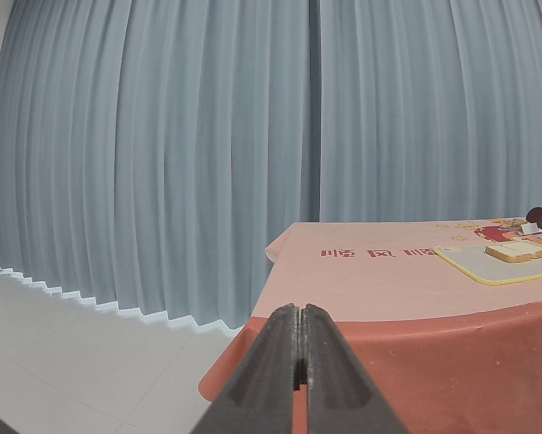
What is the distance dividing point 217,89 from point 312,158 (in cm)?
65.3

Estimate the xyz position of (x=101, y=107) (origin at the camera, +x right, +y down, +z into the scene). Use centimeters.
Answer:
(-111.1, -66.3, 141.3)

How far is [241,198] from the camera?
1366mm

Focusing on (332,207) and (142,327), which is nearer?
(332,207)

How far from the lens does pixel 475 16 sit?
94.4 centimetres

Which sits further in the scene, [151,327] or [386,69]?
[151,327]

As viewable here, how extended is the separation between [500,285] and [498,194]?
125.2 cm

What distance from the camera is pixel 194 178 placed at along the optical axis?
137.1 centimetres

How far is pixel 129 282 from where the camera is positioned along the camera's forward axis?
5.236 ft

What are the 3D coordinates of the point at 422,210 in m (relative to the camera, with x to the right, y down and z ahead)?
(0.785, -0.017, 1.213)

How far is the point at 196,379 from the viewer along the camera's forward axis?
3.615ft

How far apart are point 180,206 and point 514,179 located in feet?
6.381

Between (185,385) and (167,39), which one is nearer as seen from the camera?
(185,385)

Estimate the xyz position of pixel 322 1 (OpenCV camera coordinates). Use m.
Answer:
(0.265, -1.148, 1.072)

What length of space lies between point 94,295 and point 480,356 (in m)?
2.125

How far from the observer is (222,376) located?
10.87 inches

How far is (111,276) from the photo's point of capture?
1.630m

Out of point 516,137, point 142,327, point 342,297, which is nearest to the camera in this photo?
point 342,297

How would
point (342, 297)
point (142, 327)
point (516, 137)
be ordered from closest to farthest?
point (342, 297), point (516, 137), point (142, 327)

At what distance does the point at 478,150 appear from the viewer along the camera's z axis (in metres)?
1.100

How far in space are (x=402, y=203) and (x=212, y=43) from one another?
4.454 feet

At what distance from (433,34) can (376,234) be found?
1242 millimetres

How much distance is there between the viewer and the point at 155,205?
1467 mm
